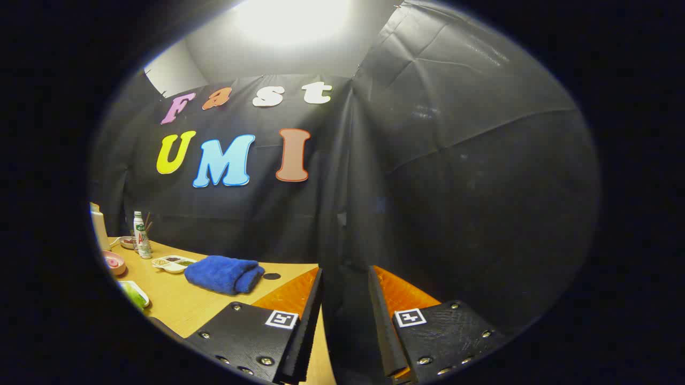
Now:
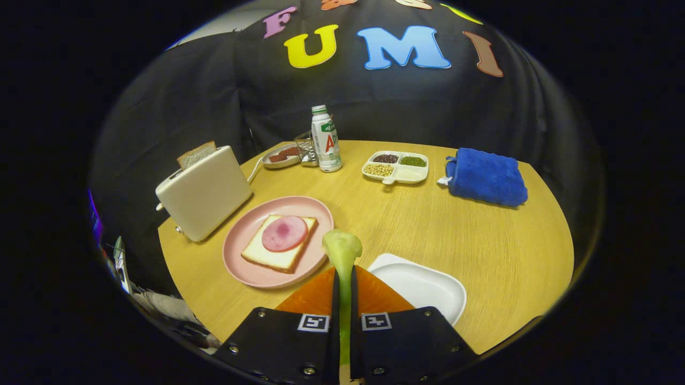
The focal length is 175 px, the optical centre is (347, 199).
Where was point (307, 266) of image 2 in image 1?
hidden
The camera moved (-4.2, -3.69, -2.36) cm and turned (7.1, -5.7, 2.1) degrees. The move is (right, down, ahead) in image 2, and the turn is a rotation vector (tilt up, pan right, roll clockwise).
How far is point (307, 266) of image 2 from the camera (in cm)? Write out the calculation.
Match in image 1: hidden, so can't triangulate
Estimated depth: about 23.6 cm
